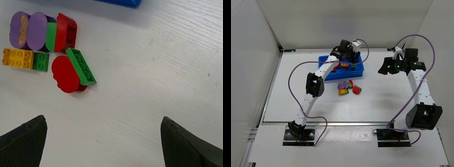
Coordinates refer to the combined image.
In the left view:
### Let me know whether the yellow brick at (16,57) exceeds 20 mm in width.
yes

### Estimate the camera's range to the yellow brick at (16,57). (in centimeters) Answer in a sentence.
Relative to the camera, the yellow brick at (16,57) sits at a depth of 41.6 cm.

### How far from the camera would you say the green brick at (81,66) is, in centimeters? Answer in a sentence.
The green brick at (81,66) sits 37.9 cm from the camera.

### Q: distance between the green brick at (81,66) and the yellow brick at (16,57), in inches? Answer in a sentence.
The segment joining the green brick at (81,66) and the yellow brick at (16,57) has a length of 4.9 in.

